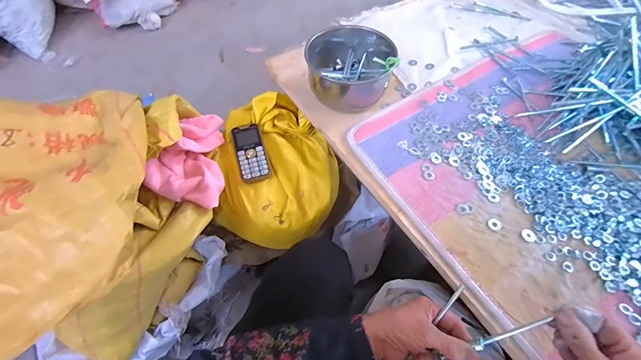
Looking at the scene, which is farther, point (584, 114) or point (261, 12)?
point (261, 12)

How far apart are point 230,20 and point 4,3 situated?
928 millimetres

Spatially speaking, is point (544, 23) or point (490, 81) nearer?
point (490, 81)

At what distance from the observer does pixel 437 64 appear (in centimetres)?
64.3

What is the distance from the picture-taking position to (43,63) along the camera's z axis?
1.31 meters

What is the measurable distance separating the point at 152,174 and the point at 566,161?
0.69 meters

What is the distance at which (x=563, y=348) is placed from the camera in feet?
1.02

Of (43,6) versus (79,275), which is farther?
(43,6)

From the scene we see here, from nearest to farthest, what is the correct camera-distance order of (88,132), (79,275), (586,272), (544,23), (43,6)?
(79,275)
(586,272)
(88,132)
(544,23)
(43,6)

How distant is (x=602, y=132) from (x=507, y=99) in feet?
0.54

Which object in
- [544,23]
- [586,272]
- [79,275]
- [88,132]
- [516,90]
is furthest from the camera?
[544,23]

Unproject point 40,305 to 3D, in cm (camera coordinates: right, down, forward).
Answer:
(-29.5, 13.2, 31.1)

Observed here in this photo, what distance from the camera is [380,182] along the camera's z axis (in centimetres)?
48.2

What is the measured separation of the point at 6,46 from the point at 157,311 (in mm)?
1570

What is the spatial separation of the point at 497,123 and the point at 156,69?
1.42 m

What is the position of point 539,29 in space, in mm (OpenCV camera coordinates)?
(525, -361, 710)

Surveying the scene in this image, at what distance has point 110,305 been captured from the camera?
44.3cm

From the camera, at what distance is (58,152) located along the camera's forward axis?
43.5 cm

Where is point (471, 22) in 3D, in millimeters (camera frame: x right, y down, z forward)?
(371, -386, 726)

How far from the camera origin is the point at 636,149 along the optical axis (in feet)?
1.63

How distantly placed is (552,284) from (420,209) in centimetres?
19.3

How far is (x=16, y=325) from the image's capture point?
0.979ft

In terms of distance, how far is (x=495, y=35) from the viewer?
0.70 metres
